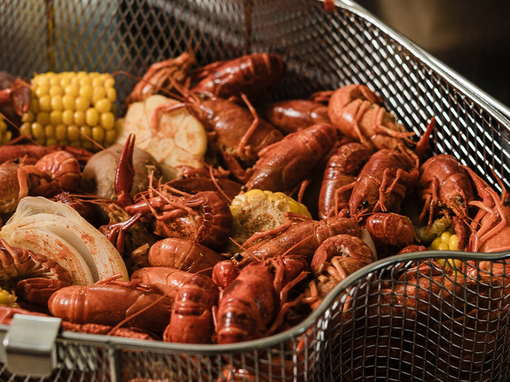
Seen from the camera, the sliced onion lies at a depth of 758 mm.
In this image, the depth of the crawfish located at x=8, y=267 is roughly 732 mm.
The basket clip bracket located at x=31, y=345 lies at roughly 597 mm from the camera.
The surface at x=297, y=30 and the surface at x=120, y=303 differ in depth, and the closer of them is the surface at x=120, y=303.
